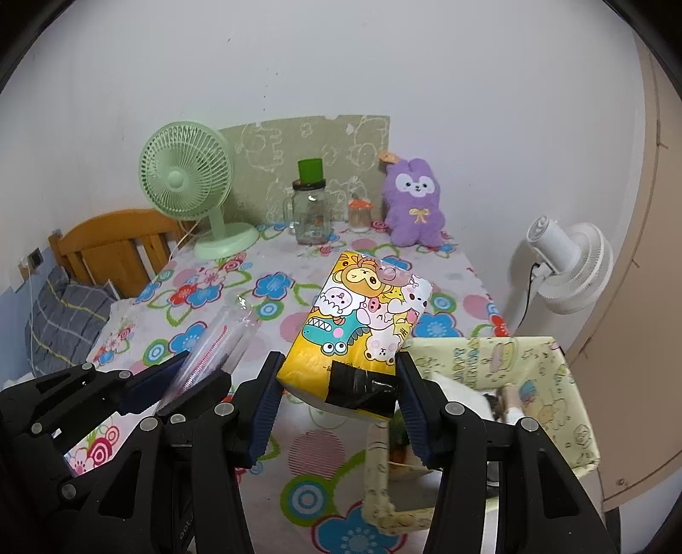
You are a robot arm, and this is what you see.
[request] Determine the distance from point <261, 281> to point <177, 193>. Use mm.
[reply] About 247 mm apart.
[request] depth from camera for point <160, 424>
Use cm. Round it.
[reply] I'd say 6 cm.
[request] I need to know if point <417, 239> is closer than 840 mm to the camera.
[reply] Yes
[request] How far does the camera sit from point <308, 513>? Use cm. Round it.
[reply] 18 cm, roughly.
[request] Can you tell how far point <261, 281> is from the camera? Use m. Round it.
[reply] Around 0.47 m.
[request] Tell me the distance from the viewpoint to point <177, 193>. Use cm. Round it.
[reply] 41 cm, roughly.
